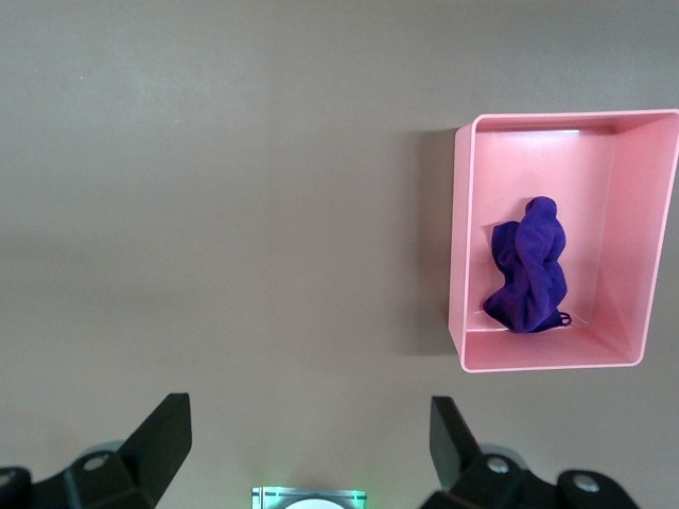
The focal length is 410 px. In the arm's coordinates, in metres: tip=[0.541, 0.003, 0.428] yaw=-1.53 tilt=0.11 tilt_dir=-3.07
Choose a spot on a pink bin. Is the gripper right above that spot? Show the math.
Pink bin: at (458, 244)
Where the gripper would land: (330, 230)
Offset right in the image ~ 0.172 m
Offset up in the image ~ -0.013 m
Image right, in the arm's axes = (cos(yaw), sin(yaw)) = (cos(-1.53), sin(-1.53)) = (0.041, -0.999)
Image up, in the arm's axes = (-sin(yaw), cos(yaw)) = (0.999, 0.041)
Move = offset right * image right + offset up * image up = 0.172 * (0.041, -0.999) + (-0.013) * (0.999, 0.041) = (-0.006, -0.172) m
Target = tip + move = (0.541, 0.003) + (-0.006, -0.172) = (0.535, -0.169) m
Distance to move = sqrt((-0.006)**2 + (-0.172)**2) = 0.172 m
Lined up (within 0.02 m)? 0.172 >= 0.02, so no
